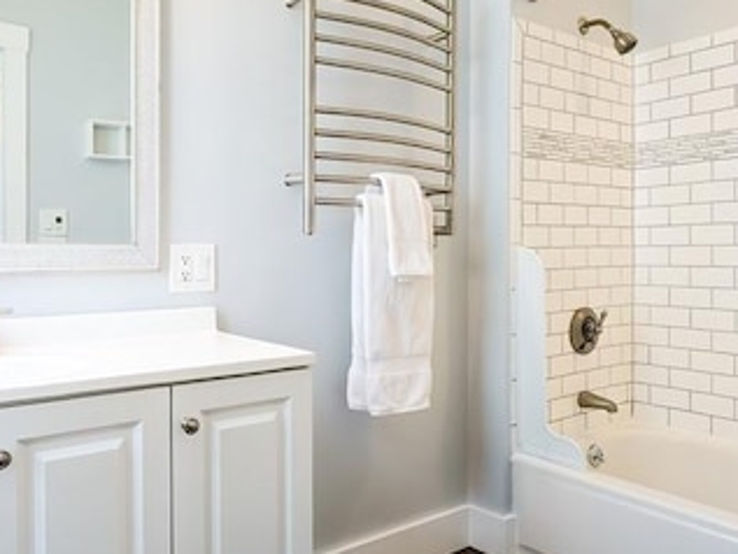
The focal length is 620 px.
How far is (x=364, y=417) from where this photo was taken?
201cm

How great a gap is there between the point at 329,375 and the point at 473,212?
820mm

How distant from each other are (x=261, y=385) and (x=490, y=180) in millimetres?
1305

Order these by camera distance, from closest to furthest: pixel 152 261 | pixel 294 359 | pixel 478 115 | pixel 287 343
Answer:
1. pixel 294 359
2. pixel 152 261
3. pixel 287 343
4. pixel 478 115

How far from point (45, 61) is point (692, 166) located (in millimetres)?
2279

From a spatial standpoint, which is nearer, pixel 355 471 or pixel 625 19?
pixel 355 471

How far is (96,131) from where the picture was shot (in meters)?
1.44

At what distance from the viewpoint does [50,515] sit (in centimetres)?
98

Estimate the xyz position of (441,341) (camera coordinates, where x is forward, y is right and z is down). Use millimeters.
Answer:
(2233, 241, 223)

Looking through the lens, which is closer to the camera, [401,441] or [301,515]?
[301,515]

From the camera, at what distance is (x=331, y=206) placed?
1.84m

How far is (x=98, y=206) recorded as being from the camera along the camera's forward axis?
1.45 meters

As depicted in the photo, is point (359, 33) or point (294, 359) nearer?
point (294, 359)

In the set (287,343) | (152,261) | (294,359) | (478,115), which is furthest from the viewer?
(478,115)

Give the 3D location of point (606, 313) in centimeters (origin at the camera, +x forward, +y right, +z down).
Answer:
(252, 90, 14)

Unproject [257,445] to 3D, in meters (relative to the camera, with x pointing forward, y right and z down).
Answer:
(1.23, -0.23, 0.33)

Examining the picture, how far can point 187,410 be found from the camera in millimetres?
1130

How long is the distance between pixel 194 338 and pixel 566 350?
1422 mm

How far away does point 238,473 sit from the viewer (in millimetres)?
1203

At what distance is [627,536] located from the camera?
6.35 ft

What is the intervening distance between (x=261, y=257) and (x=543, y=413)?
3.62ft

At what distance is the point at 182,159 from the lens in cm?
159

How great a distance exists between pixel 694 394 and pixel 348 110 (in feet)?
5.69
